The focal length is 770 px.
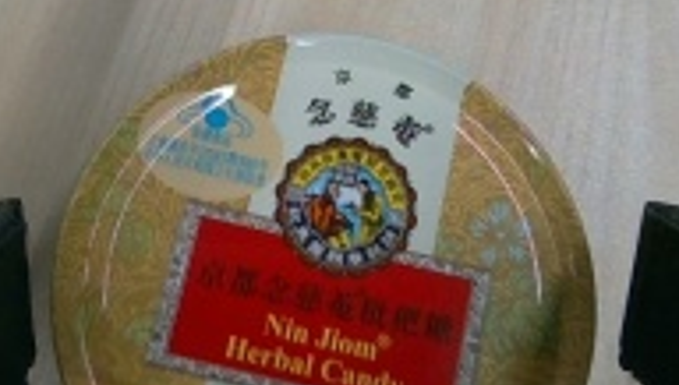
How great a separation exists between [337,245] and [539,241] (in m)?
0.027

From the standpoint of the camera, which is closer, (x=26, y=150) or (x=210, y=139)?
(x=210, y=139)

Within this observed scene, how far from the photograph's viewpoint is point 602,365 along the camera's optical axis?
0.128 metres

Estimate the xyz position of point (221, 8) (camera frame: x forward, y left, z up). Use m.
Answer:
(0.131, 0.021, 0.032)

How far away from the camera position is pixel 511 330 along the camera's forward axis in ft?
0.335

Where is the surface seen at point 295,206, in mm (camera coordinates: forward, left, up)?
(101, 6, -2)

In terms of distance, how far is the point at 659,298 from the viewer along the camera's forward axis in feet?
0.302

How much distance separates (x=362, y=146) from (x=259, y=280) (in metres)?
0.023

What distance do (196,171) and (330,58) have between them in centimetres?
2.4

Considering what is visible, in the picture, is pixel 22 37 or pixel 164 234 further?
pixel 22 37

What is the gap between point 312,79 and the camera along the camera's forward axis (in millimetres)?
105

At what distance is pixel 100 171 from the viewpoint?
0.323 feet

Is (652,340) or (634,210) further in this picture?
(634,210)

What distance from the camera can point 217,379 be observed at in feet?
0.314

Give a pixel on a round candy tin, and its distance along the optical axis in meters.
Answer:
(327, 305), 0.099 meters

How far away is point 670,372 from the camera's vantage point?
0.298ft

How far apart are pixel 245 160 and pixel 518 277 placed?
0.128 ft

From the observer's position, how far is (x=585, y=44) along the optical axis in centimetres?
13.8
